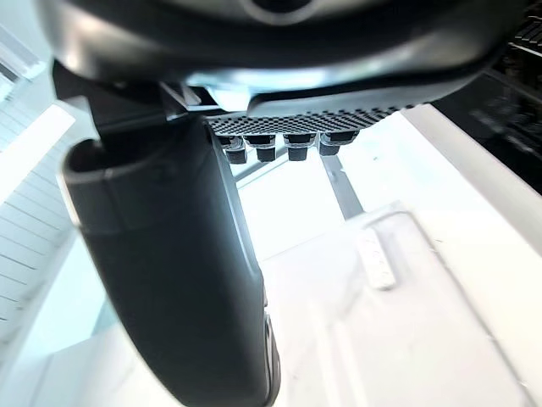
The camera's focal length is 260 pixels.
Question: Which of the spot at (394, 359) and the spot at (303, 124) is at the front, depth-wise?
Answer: The spot at (303, 124) is closest.

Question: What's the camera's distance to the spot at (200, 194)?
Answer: Its depth is about 5.0 cm.

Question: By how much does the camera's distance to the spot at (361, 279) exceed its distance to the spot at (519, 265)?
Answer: Around 52.5 cm, I think.

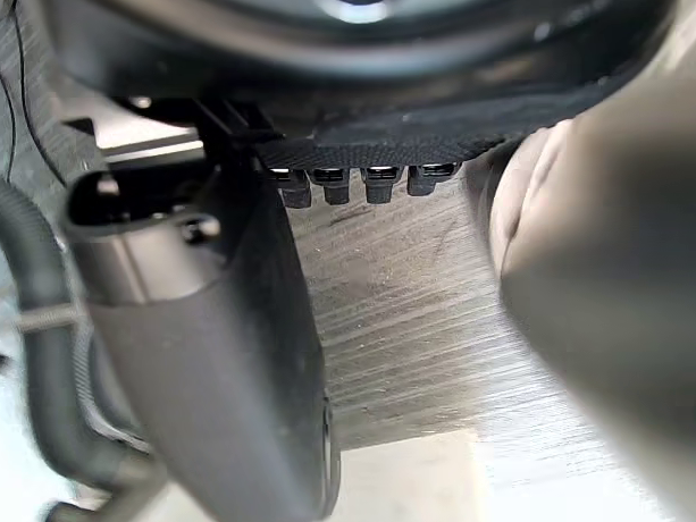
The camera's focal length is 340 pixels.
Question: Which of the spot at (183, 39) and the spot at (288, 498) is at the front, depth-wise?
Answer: The spot at (183, 39) is closest.

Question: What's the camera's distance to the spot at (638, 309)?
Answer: Its depth is about 11.7 cm.

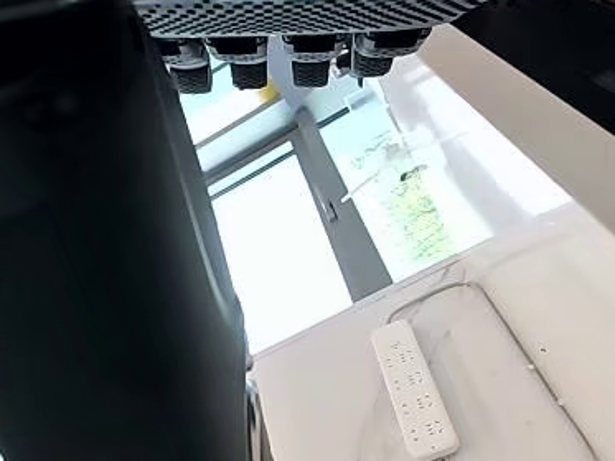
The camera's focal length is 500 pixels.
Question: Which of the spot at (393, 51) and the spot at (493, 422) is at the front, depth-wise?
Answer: The spot at (393, 51) is closest.

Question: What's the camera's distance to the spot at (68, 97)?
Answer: Its depth is about 4.2 cm.

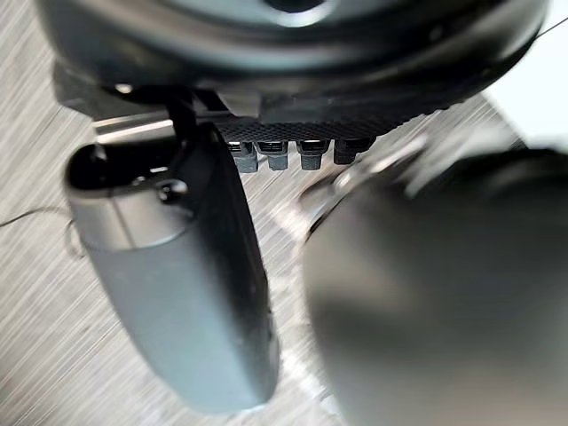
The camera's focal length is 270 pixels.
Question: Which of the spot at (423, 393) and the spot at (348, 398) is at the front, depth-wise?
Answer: The spot at (423, 393) is closest.

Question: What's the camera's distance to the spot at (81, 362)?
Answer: Its depth is about 69.6 cm.

